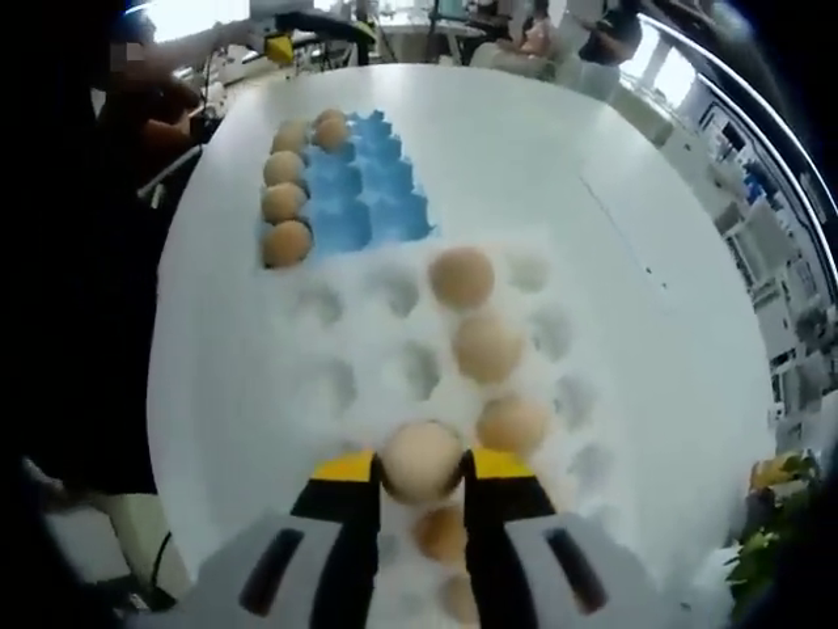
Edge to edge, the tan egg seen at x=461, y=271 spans 0.042m.
